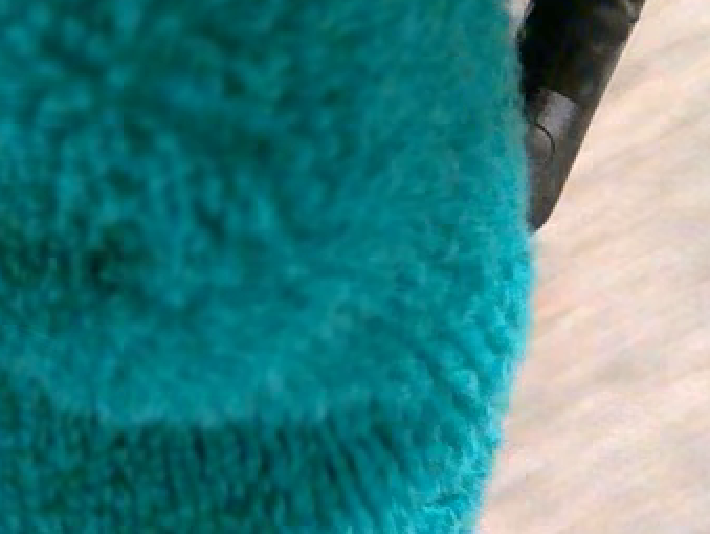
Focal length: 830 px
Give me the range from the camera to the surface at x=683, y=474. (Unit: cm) ~49.2 centimeters
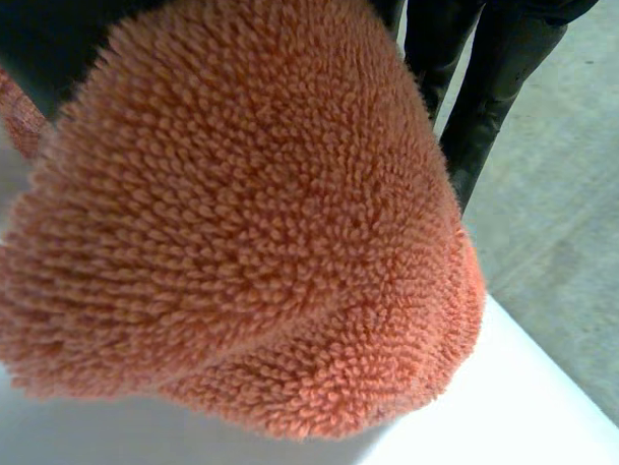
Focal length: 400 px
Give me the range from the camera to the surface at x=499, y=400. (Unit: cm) ~27.7 centimeters
